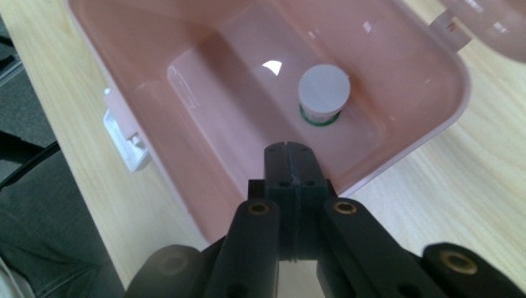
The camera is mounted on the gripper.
Query: Is the latch's center x pixel coordinate greater than the bottle at (323, 93)'s?
Result: No.
Query: Mirror this picture across its horizontal midline: is the latch now right or left of centre?
Result: Left.
